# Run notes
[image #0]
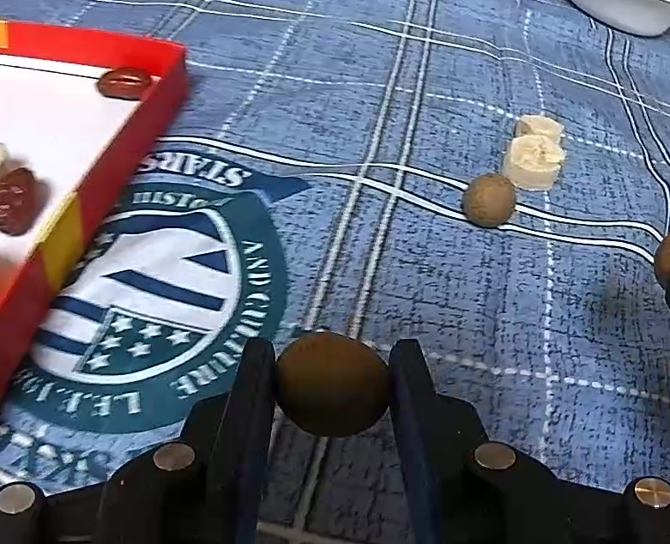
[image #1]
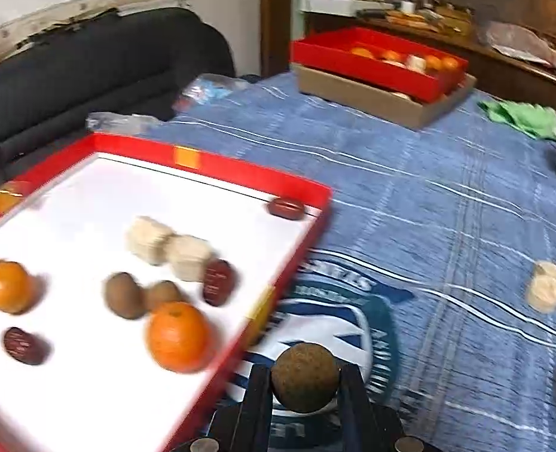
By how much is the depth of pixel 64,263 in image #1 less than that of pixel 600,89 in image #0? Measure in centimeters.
7.5 centimeters
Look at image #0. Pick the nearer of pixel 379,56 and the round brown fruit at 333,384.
the round brown fruit at 333,384
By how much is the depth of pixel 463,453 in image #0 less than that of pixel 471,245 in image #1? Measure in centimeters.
18.1 centimeters
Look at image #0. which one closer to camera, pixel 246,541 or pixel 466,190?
pixel 246,541
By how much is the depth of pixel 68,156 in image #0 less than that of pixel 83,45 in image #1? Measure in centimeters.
73.7 centimeters
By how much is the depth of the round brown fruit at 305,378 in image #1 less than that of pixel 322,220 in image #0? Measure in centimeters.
10.5 centimeters
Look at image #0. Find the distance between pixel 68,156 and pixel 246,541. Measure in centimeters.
around 19.6 centimeters
